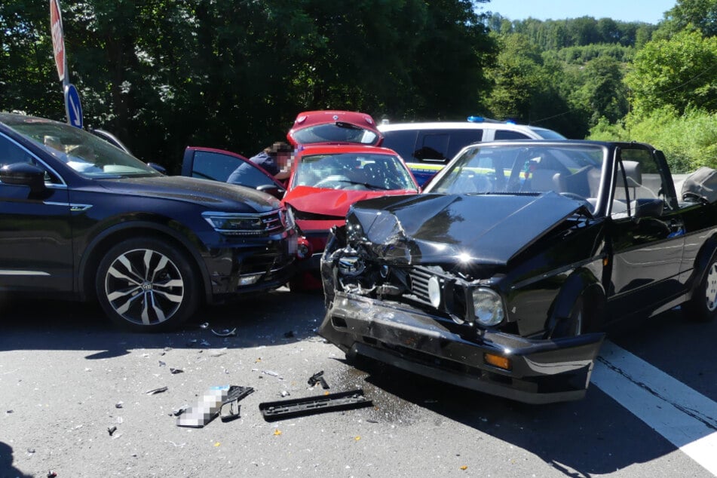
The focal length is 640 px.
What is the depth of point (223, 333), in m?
5.414
